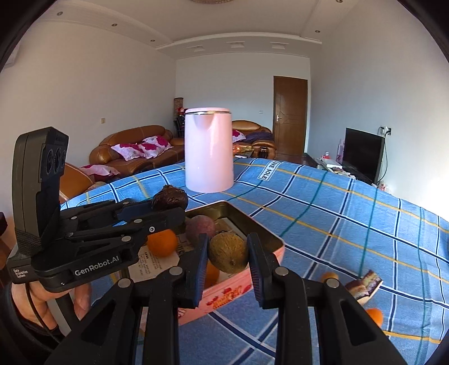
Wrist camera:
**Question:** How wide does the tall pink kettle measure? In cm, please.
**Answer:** 12.5

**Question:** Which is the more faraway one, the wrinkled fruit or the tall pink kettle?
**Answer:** tall pink kettle

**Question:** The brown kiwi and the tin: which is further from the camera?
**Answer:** tin

